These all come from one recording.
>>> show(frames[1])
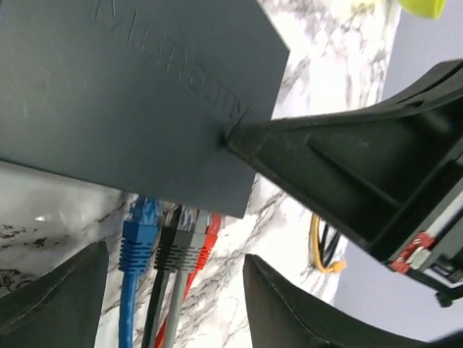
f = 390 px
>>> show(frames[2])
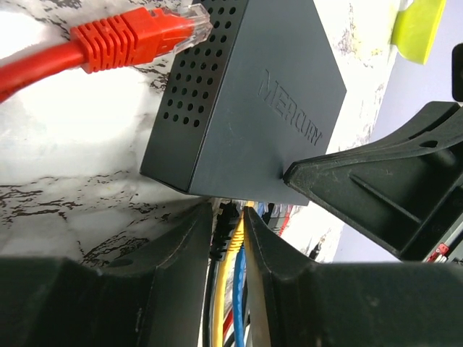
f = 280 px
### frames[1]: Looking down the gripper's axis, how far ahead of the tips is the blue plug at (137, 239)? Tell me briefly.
1.2 cm more.

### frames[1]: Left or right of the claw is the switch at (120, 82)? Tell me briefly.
Looks like left.

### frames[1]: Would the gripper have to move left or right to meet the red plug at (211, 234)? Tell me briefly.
Going by the photo, right.

